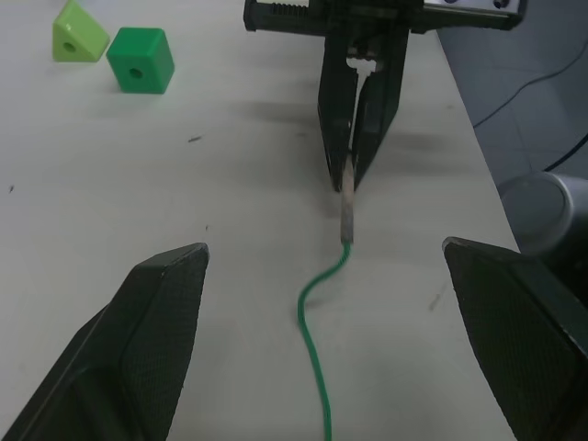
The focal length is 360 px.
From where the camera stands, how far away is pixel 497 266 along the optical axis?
7.5 centimetres

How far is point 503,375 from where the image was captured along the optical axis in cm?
7.4

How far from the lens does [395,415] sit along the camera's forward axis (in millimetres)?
127

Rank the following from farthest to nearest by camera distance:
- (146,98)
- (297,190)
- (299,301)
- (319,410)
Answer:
1. (146,98)
2. (297,190)
3. (299,301)
4. (319,410)

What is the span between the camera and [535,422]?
0.07 m

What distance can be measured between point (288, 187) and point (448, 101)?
5.07 inches

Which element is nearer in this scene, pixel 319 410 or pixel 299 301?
pixel 319 410

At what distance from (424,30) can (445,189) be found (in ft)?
0.26

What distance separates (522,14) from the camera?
13.7 centimetres

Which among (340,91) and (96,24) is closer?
(340,91)

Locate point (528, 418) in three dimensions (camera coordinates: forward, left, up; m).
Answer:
(0.066, -0.044, -0.037)

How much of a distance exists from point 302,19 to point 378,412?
169 mm

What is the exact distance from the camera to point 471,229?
178 millimetres

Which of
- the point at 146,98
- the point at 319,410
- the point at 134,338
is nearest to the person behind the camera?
the point at 134,338

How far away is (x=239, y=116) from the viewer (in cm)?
22.7

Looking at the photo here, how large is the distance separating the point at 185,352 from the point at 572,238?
342mm

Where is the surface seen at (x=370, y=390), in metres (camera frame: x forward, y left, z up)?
(0.134, -0.028, -0.063)

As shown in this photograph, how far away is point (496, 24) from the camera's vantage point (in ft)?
0.46

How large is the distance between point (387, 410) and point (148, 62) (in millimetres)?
227

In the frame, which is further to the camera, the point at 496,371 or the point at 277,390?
the point at 277,390

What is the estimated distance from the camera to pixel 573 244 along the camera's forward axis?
0.994 feet

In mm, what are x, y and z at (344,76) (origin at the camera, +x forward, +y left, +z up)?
(162, -23, 64)
